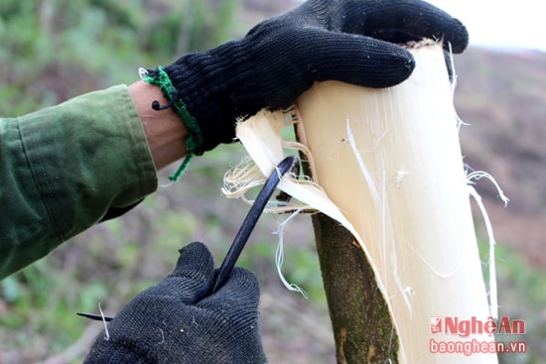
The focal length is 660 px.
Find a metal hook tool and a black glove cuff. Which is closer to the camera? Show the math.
Metal hook tool: pixel (241, 231), depth: about 43.0 cm
Black glove cuff: pixel (181, 112), depth: about 49.4 cm
Comparison: 43.0 < 49.4
Answer: metal hook tool
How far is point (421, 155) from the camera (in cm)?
43.9
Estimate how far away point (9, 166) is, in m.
0.460
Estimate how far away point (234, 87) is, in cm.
48.5
